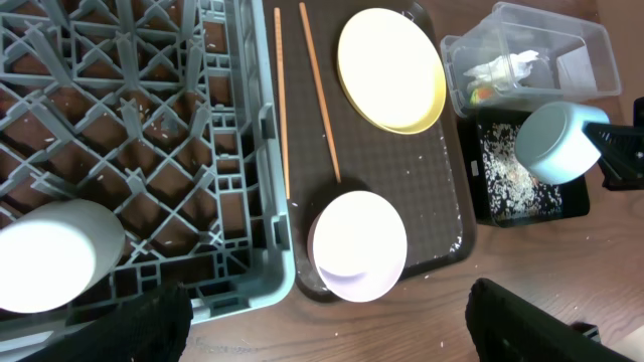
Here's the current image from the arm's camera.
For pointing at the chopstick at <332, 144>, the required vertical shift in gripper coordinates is down.
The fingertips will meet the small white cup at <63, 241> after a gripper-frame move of 16.1 centimeters to the left, 5.0 centimeters down and 9.2 centimeters forward.
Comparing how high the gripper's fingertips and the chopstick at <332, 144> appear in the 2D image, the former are lower.
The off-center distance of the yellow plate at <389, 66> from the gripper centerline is 9.4 centimeters to the right.
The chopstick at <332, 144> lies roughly 32.5 centimeters from the fingertips.
